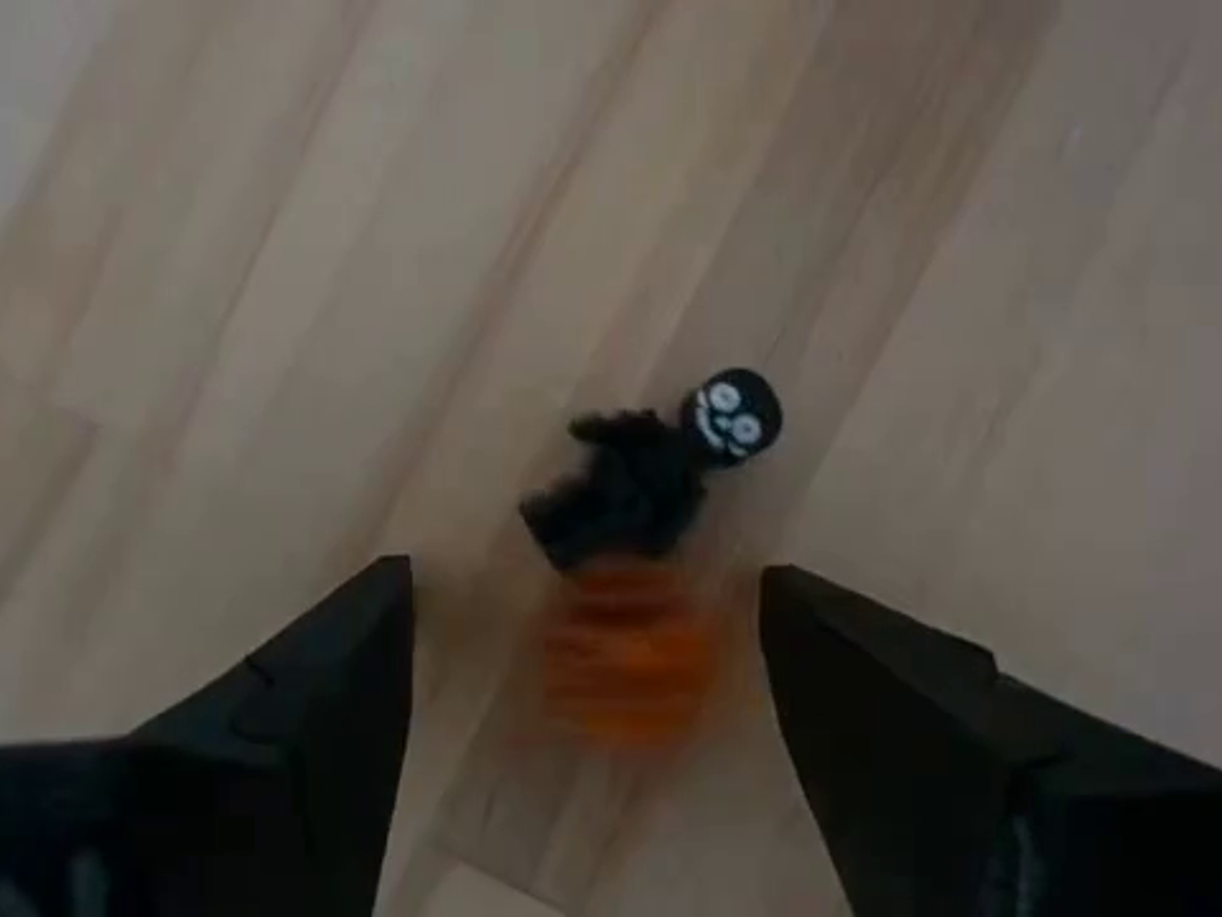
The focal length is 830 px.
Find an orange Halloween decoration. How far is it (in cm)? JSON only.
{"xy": [632, 648], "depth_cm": 10.9}
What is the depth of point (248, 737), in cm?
6.1
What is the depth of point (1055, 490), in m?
0.114
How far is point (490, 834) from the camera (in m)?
0.112
